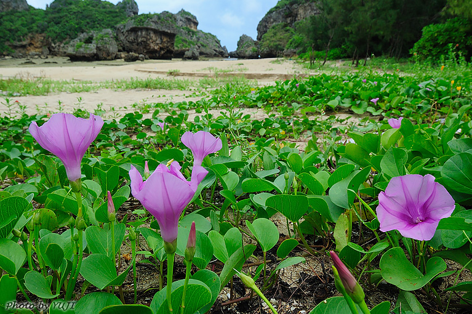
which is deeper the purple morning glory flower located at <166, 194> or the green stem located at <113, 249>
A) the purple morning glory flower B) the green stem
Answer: B) the green stem
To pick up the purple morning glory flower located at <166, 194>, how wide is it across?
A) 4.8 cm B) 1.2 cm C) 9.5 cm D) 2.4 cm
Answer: A) 4.8 cm
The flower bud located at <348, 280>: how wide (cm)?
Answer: 1.1 cm
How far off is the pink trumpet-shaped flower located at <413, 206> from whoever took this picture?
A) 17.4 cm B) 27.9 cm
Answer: B) 27.9 cm
